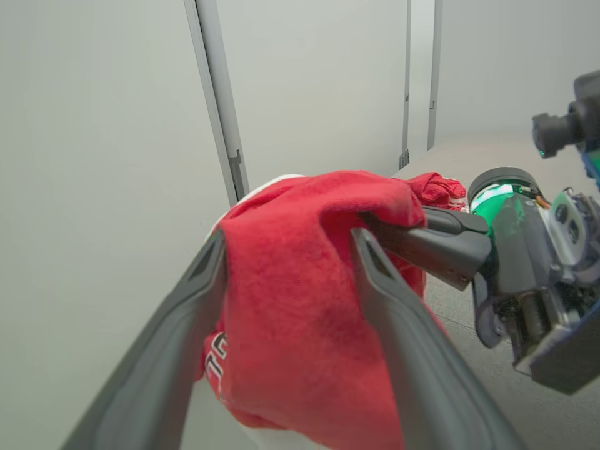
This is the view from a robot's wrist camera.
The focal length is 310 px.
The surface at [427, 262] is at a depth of 16.2 cm.
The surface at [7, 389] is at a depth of 43.8 cm.
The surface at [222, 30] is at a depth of 59.2 cm.
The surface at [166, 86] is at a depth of 53.2 cm.
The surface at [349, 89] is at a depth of 96.7 cm.
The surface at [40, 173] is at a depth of 41.8 cm.
